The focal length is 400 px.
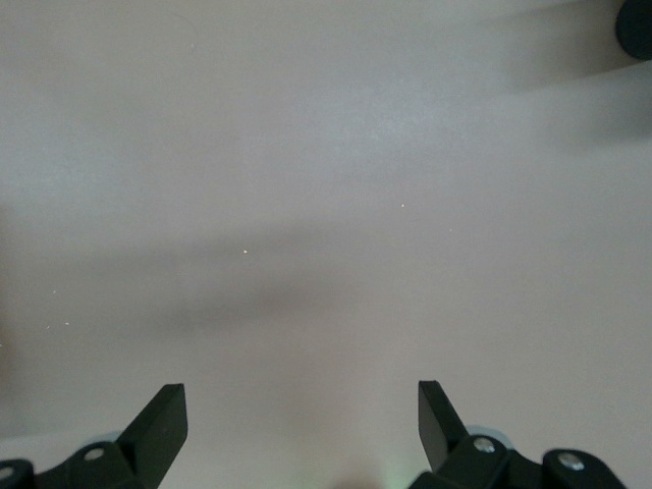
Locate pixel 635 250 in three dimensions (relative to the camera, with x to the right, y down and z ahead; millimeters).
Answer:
(462, 6, 588)

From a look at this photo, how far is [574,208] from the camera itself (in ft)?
1.894

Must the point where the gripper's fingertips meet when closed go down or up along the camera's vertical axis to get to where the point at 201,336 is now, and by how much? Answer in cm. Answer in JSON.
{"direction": "down", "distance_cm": 8.4}

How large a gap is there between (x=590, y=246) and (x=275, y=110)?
1.665 feet

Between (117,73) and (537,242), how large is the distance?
0.655 meters

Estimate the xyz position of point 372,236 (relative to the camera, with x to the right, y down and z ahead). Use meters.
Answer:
(0.065, -0.014, 0.590)

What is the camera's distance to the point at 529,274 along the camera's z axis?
59.8 cm

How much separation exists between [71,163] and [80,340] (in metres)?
0.279

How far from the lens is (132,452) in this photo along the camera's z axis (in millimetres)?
115

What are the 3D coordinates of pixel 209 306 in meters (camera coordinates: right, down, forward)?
(-0.186, 0.094, 0.613)

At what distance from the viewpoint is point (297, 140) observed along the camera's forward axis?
0.564m

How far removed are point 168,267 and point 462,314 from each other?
45.8 centimetres

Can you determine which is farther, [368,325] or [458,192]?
[368,325]

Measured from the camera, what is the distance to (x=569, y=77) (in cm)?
54.2

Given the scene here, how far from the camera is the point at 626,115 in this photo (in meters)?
0.551

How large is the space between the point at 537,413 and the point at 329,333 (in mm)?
369

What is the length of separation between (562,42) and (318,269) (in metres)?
0.465

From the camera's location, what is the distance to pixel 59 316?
24.39 inches

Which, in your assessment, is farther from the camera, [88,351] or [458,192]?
[88,351]

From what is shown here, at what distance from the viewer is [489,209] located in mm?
579

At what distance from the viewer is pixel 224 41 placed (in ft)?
1.769

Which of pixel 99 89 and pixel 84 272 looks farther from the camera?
pixel 84 272

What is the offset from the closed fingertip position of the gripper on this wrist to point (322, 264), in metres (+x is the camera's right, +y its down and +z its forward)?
(0.002, -0.032, 0.435)

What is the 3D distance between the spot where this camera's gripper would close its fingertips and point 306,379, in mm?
497

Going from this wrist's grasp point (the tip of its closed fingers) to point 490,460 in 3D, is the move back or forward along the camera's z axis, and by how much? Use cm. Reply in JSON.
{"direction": "back", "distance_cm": 6.6}
